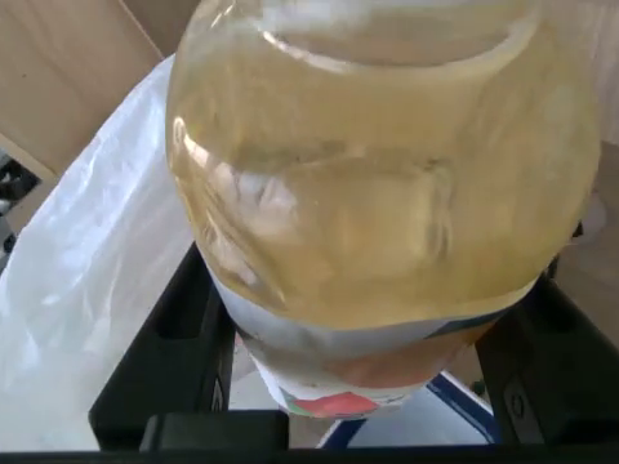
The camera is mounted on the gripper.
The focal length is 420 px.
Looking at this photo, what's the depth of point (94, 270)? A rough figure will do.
27cm
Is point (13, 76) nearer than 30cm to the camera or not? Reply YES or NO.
NO
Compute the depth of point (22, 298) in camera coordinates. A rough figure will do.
27cm
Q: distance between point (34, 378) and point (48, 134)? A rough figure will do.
45cm
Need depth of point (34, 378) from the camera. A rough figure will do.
29cm
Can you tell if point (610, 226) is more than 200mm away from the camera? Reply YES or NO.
YES
